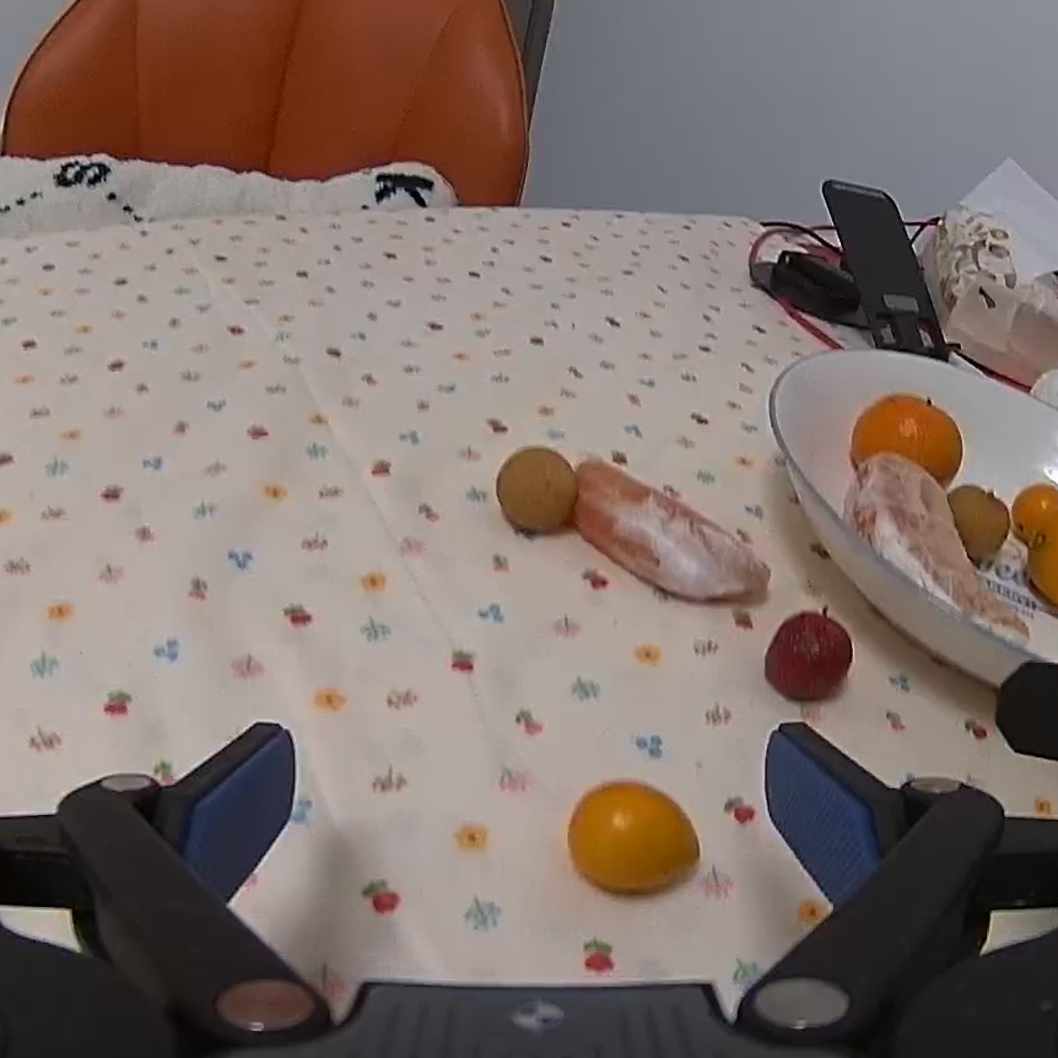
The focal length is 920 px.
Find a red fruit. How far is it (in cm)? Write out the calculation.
Location: (809, 656)
Endpoints: (788, 698), (830, 616)
Span in pixels = √((830 − 788)² + (698 − 616)²) = 92 px
True span ≈ 2.5 cm
Distance from the camera = focal length × true span ÷ span in pixels = 920 × 2.5 ÷ 92 = 25.0 cm
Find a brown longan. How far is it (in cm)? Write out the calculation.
Location: (539, 494)
Endpoints: (536, 446), (536, 535)
Span in pixels = 535 − 446 = 89 px
True span ≈ 2.8 cm
Distance from the camera = focal length × true span ÷ span in pixels = 920 × 2.8 ÷ 89 = 28.9 cm
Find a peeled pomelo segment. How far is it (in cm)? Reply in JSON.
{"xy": [674, 536], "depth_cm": 26.8}
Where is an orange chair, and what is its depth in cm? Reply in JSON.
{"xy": [275, 70], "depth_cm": 74.4}
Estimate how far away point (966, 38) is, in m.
0.912
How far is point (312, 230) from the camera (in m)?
0.476
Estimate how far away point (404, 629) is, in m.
0.242
